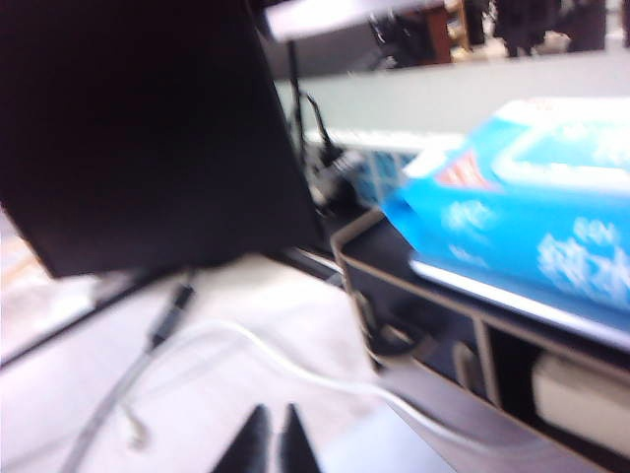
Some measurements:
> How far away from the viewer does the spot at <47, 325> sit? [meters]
0.559
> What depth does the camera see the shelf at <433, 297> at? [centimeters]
23.8
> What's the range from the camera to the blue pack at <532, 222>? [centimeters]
18.5
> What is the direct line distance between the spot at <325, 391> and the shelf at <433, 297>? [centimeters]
14.9
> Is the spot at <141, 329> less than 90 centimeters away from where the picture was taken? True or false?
True
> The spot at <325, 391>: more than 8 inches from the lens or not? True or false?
True
